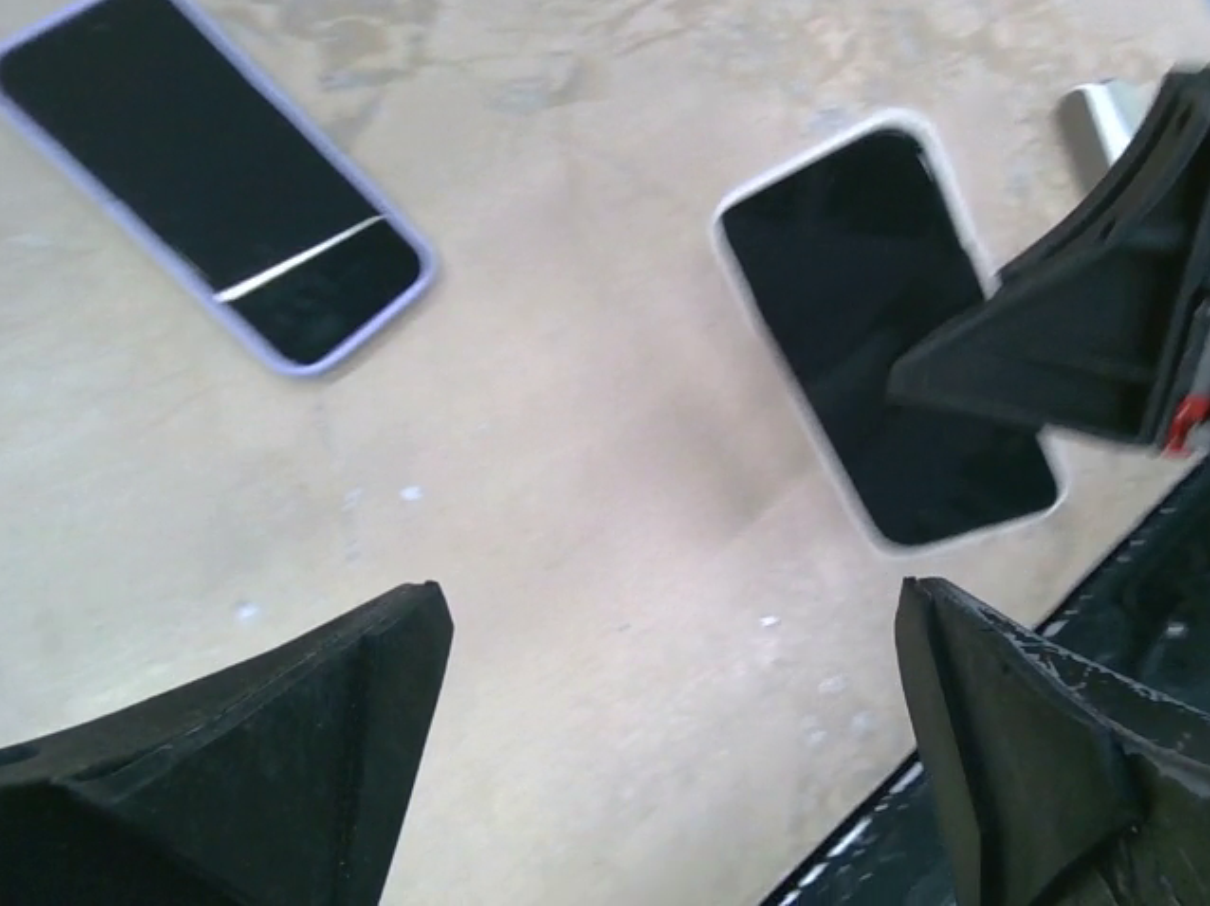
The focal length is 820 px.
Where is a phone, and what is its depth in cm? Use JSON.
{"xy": [133, 91], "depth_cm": 29.3}
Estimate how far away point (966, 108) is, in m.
0.46
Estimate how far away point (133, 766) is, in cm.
7.1
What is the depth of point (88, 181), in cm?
28.4
